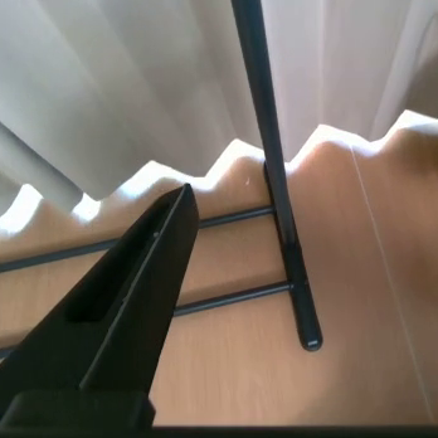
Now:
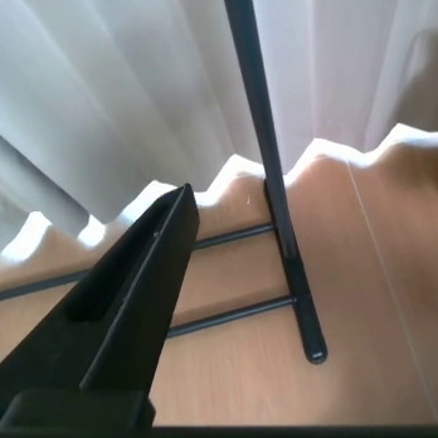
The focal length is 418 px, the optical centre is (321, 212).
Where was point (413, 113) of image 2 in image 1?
[423, 100]
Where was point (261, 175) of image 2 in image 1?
[261, 159]
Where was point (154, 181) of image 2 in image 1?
[151, 162]
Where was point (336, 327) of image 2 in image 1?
[333, 316]
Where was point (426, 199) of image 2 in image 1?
[430, 188]
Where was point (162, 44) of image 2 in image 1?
[161, 16]
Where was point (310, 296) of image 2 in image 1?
[307, 283]
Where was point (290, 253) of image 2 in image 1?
[288, 238]
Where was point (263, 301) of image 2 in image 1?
[260, 286]
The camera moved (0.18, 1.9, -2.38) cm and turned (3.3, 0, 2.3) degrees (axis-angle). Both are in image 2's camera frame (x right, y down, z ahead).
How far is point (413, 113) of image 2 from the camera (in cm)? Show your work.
Match in image 1: (423, 100)
Lens distortion: small
With the camera's turn undone = (423, 100) rotated by (-3.3, 0, -2.3) degrees = (418, 122)
Shift in y = 122 - 113 = 9 px, too small to triangulate
Depth by eye ≈ 94.4 cm
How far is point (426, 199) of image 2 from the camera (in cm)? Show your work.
Match in image 1: (430, 188)
Lens distortion: small
With the camera's turn undone = (430, 188) rotated by (-3.3, 0, -2.3) degrees = (429, 208)
Shift in y = 208 - 199 = 9 px, too small to triangulate
Depth by eye ≈ 94.1 cm
